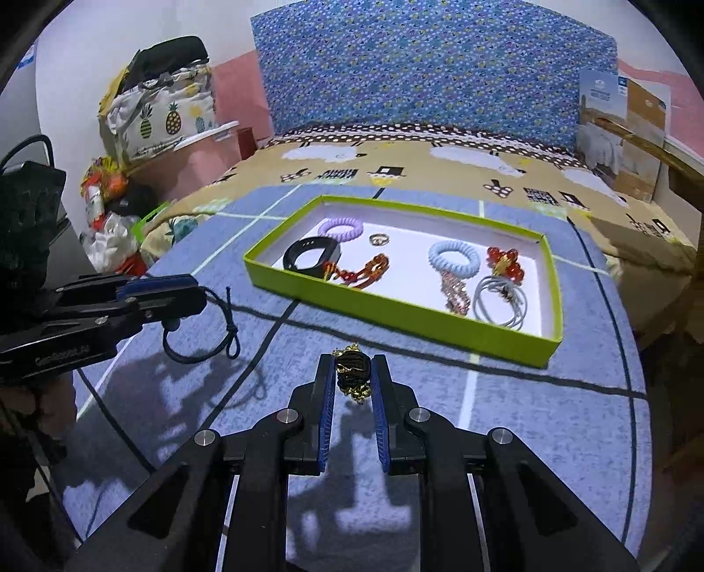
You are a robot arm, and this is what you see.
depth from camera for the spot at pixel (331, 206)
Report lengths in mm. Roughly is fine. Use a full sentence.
The spot at pixel (331, 206) appears at a camera distance of 339 mm.
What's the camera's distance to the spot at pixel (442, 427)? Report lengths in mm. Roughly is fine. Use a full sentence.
The scene depth at the spot at pixel (442, 427) is 71 mm.
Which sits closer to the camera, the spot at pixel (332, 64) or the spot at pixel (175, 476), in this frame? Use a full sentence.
Between the spot at pixel (332, 64) and the spot at pixel (175, 476), the one closer to the camera is the spot at pixel (175, 476).
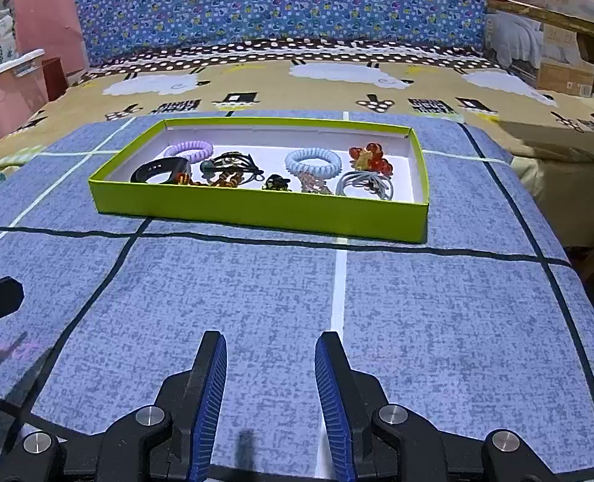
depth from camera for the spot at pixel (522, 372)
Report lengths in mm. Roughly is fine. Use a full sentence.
The spot at pixel (522, 372) appears at a camera distance of 173 mm.
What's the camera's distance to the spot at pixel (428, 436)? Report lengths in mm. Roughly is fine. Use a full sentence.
The scene depth at the spot at pixel (428, 436) is 68 mm.
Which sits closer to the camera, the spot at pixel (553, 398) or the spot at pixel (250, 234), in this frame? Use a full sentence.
Between the spot at pixel (553, 398) and the spot at pixel (250, 234), the one closer to the camera is the spot at pixel (553, 398).
